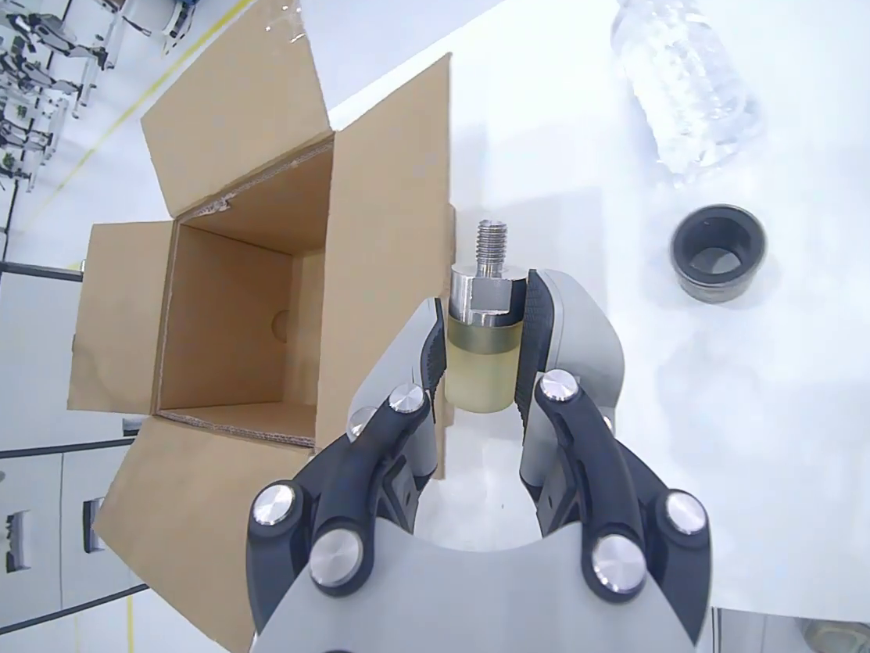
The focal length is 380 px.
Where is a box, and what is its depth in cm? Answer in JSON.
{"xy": [242, 319], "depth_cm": 49.4}
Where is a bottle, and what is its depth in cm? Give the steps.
Pixel: (701, 113)
Opposite edges: (633, 89), (723, 47)
Size in the image = √((723 - 633)² + (89 - 47)²) = 99 px
Real size ≈ 7.3 cm
Depth = focal length × real size / size in the image = 380 × 7.3 / 99 = 28.0 cm
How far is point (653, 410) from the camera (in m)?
0.288
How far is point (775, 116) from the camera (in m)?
0.274
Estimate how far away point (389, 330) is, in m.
0.212
